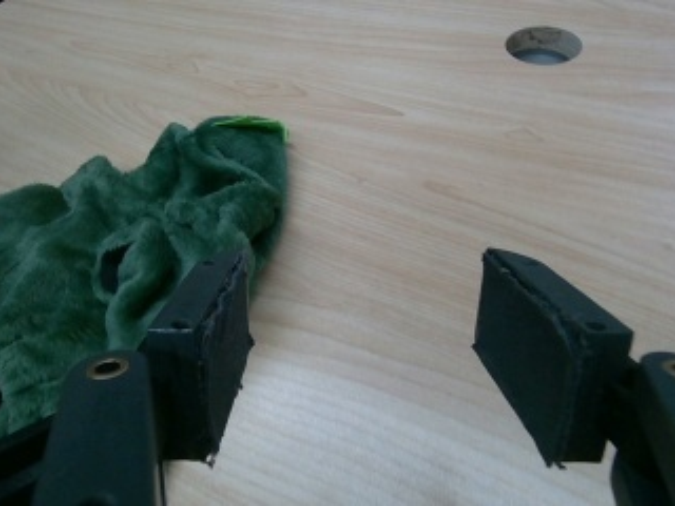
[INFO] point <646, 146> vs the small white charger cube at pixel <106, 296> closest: Small white charger cube not found.
